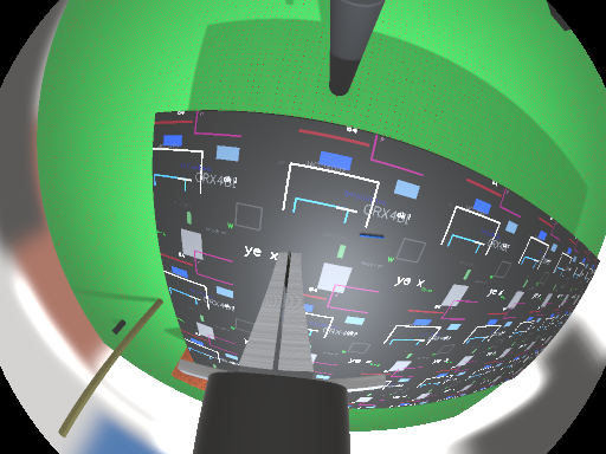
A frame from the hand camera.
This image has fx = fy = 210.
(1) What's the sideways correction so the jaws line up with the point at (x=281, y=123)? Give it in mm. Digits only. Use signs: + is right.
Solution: -28
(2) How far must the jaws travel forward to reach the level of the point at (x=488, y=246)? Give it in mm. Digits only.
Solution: 131
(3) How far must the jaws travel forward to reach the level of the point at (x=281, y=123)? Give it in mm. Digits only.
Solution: 204
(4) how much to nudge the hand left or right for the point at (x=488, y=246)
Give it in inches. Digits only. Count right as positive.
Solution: +15.3
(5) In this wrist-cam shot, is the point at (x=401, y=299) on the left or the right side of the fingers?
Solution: right
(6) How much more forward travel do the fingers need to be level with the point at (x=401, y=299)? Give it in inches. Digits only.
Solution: 4.7
